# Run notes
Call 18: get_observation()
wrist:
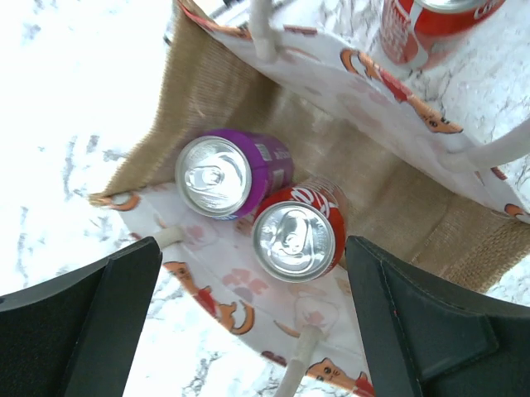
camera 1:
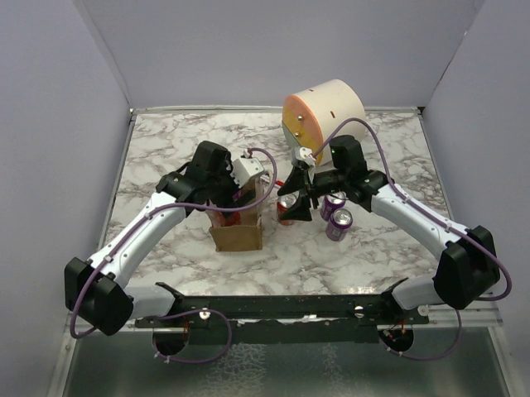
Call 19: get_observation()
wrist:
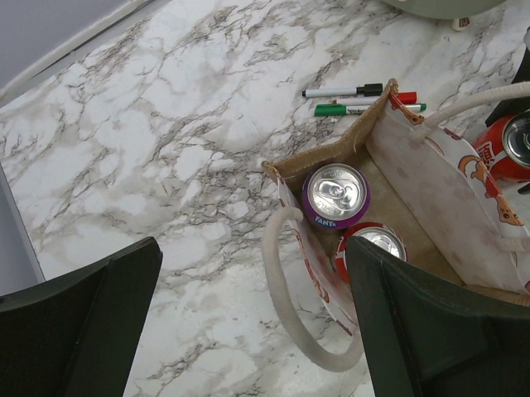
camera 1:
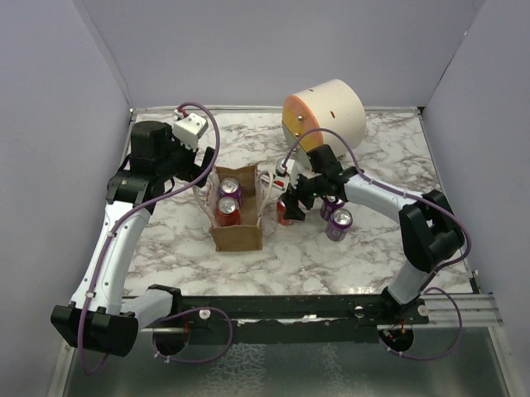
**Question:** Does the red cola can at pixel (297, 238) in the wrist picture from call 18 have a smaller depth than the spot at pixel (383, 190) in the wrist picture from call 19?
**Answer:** Yes.

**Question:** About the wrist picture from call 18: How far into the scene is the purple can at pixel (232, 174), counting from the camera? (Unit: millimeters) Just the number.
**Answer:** 212

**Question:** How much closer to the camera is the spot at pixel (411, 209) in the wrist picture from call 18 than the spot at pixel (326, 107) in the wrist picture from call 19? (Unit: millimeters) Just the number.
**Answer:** 134

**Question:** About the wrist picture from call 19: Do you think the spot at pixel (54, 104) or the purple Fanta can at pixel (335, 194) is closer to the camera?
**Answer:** purple Fanta can at pixel (335, 194)

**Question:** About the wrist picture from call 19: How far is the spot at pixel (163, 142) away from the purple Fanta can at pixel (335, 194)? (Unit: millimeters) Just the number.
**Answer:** 277

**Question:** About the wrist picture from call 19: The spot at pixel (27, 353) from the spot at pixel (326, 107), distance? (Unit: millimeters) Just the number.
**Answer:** 411

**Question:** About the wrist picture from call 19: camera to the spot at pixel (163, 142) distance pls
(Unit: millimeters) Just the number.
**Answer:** 463

